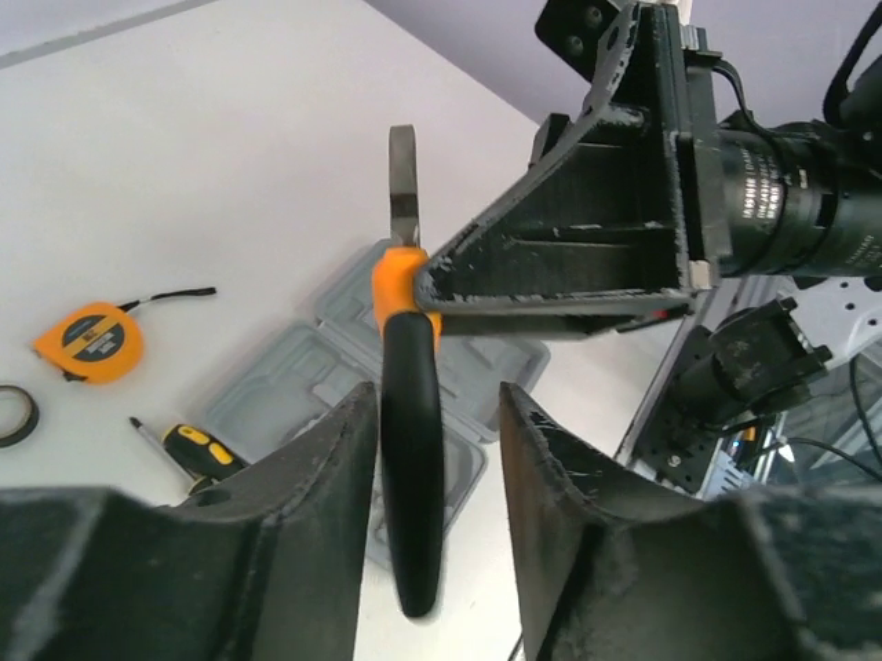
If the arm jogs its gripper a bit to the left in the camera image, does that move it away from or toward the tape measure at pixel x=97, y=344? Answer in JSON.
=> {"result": "toward"}
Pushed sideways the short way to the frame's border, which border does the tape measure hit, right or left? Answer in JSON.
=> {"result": "left"}
